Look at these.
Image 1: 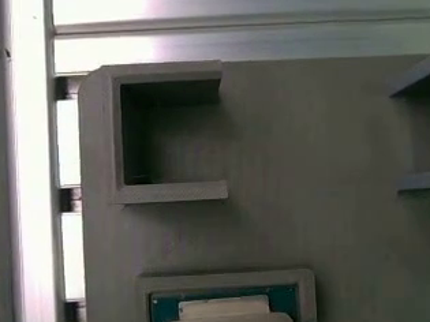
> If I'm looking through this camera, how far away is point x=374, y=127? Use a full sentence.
In camera coordinates, point x=374, y=127 has a depth of 0.189 metres.
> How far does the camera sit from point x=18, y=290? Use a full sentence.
Point x=18, y=290 lies at roughly 0.188 metres from the camera.
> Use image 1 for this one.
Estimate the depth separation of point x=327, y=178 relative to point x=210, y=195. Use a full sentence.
The depth of point x=327, y=178 exceeds that of point x=210, y=195 by 0.041 metres.
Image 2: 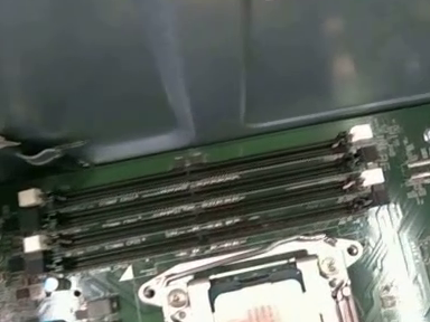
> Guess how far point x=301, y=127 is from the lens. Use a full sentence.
The z-distance from the camera to point x=301, y=127 is 0.215 metres.
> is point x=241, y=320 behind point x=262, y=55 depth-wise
Yes.
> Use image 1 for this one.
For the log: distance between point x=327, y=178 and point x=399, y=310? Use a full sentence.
In the real scene, point x=327, y=178 and point x=399, y=310 are separated by 0.052 metres, point to point.
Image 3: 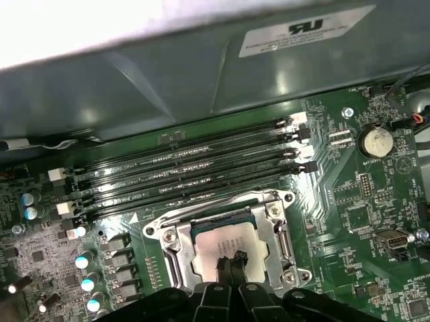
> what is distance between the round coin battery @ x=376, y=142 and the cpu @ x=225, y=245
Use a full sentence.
The real-world distance between the round coin battery @ x=376, y=142 and the cpu @ x=225, y=245 is approximately 0.121 metres.
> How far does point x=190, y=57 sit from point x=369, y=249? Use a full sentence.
Point x=369, y=249 and point x=190, y=57 are 0.187 metres apart.
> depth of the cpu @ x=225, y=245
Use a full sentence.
Judging by eye, the cpu @ x=225, y=245 is 0.171 metres from the camera.
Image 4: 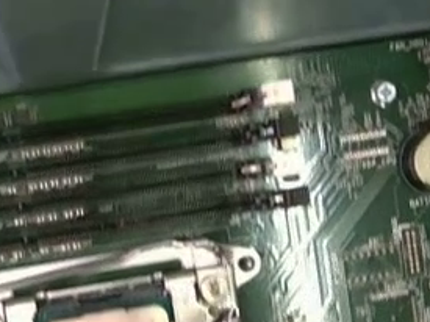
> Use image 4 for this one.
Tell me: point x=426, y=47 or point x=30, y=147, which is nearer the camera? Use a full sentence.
Between point x=426, y=47 and point x=30, y=147, the one that comes first in depth is point x=30, y=147.
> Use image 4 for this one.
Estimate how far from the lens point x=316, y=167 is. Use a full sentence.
The distance between the lens and point x=316, y=167 is 0.209 metres.
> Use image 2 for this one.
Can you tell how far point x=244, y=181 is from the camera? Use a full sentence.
The distance from the camera to point x=244, y=181 is 0.209 metres.
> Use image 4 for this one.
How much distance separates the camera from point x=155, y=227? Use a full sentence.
The range from the camera to point x=155, y=227 is 0.194 metres.
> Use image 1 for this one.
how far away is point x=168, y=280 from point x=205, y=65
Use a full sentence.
The distance of point x=205, y=65 from point x=168, y=280 is about 0.069 metres.
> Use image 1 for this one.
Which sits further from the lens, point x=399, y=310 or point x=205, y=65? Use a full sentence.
Of point x=205, y=65 and point x=399, y=310, the one with the larger depth is point x=399, y=310.
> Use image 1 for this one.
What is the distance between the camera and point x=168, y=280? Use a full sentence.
The photo places point x=168, y=280 at a depth of 0.171 metres.
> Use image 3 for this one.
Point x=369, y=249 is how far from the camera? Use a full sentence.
From the lens, point x=369, y=249 is about 0.185 metres away.
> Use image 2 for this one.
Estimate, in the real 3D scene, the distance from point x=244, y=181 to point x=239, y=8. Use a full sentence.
The actual distance between point x=244, y=181 and point x=239, y=8 is close to 0.101 metres.
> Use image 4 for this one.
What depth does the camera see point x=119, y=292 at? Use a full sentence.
Judging by eye, point x=119, y=292 is 0.186 metres from the camera.
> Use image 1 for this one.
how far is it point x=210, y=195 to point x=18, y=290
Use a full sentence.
The 3D distance between point x=210, y=195 and point x=18, y=290 comes to 0.087 metres.
